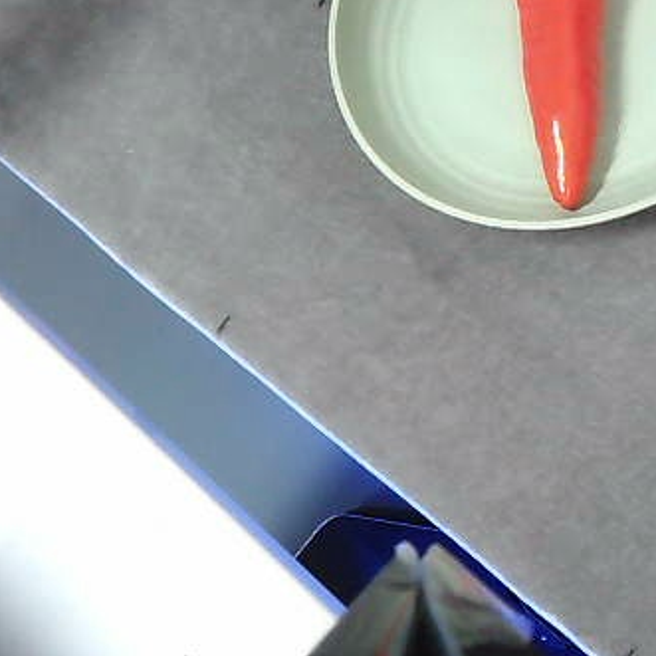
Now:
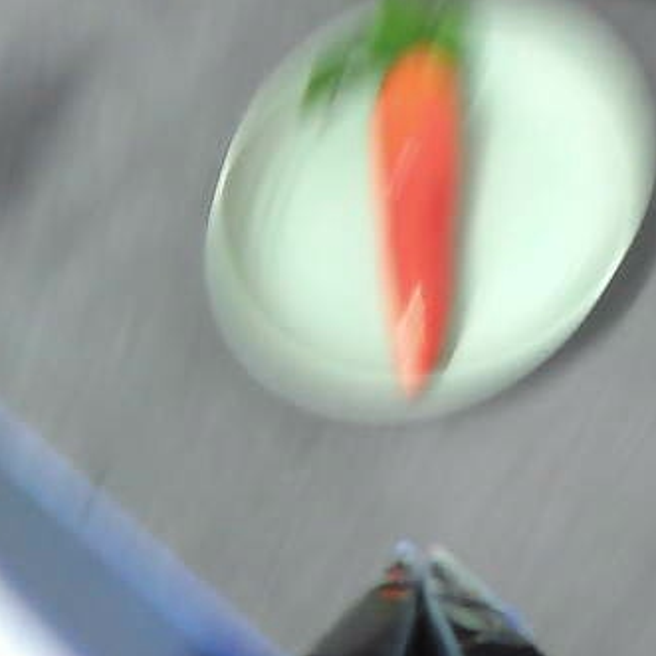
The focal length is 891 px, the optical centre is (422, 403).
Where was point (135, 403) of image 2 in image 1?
[259, 236]
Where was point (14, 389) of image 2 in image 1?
[136, 222]
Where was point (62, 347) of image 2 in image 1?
[181, 177]
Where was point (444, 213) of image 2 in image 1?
[601, 8]
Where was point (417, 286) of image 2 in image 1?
[568, 96]
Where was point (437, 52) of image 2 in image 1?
out of view
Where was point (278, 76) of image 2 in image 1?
out of view
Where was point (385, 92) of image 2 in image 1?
out of view
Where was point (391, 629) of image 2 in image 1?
on the gripper
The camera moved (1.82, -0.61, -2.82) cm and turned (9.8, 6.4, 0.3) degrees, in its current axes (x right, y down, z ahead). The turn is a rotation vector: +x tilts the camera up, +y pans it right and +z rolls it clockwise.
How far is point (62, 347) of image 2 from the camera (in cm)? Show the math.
In image 1: (181, 177)
Lens distortion: small
With the camera's turn undone = (181, 177) rotated by (-9.8, -6.4, -0.3) degrees = (78, 330)
Disparity in y = 330 - 347 = -17 px
Pixels from centre = 330 - 403 = -73 px
Depth = (focal length · move down - pixels from centre · move ahead) / disparity = (891 · (-0.61) - (-73) · (-2.82)) / (-17) = (-543.51 - 205.86) / (-17) = -749.37 / (-17) = 44.1 cm
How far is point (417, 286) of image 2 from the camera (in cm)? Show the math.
In image 1: (568, 96)
Lens distortion: small
With the camera's turn undone = (568, 96) rotated by (-9.8, -6.4, -0.3) degrees = (462, 261)
Disparity in x = 462 - 417 = 45 px
Pixels from centre = 462 - 422 = 40 px
Depth = (focal length · move right - pixels from centre · move ahead) / disparity = (891 · 1.82 - 40 · (-2.82)) / 45 = (1621.62 - (-112.8)) / 45 = 1734.42 / 45 = 38.5 cm
